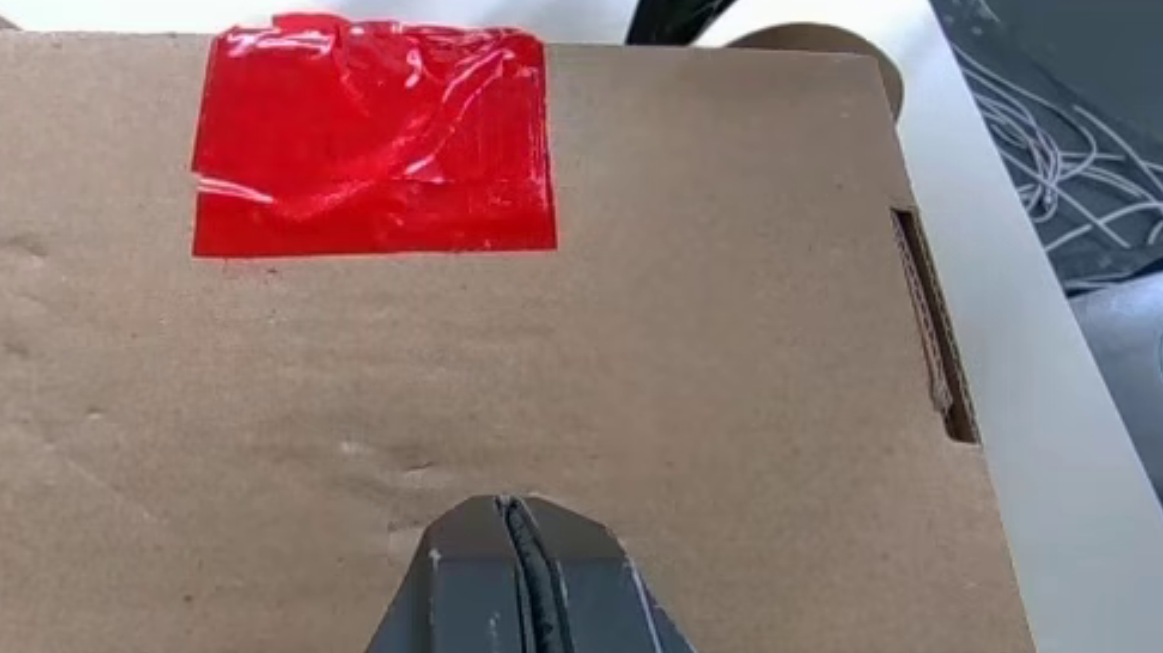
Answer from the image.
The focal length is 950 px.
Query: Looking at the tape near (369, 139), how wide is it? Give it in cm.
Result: 4.7cm.
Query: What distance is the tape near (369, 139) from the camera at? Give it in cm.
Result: 12.7cm.
